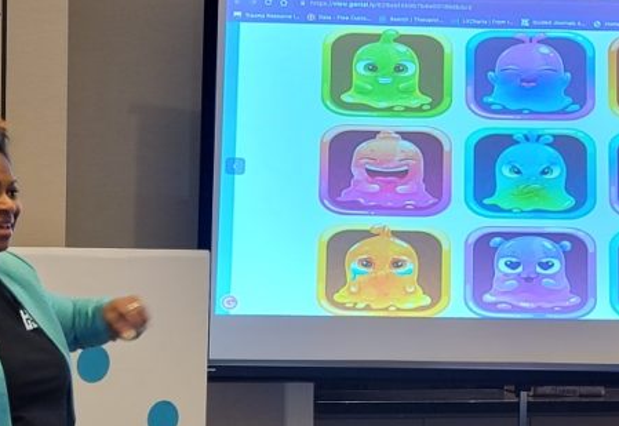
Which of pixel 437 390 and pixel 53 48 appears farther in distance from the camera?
pixel 437 390

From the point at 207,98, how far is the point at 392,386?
112 centimetres

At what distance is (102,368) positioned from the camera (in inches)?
112

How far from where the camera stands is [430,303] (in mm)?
3382

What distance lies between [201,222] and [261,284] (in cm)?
27

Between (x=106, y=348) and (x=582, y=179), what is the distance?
162cm

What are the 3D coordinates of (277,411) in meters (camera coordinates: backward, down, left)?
(-3.65, 0.68, 0.11)

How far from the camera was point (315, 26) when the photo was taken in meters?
3.45

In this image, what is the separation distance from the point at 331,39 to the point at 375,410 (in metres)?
1.31

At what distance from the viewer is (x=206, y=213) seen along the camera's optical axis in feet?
11.0

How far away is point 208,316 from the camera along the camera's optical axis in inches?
119

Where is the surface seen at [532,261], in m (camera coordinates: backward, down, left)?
(-3.41, 0.16, -0.72)

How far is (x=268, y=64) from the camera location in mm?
3413

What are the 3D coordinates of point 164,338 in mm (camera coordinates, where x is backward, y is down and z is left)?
(-2918, 343, 395)

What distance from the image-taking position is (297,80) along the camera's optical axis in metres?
3.42

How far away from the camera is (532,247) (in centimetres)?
341

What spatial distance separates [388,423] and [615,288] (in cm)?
96

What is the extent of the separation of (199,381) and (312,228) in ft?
2.25

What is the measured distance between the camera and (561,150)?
346 cm
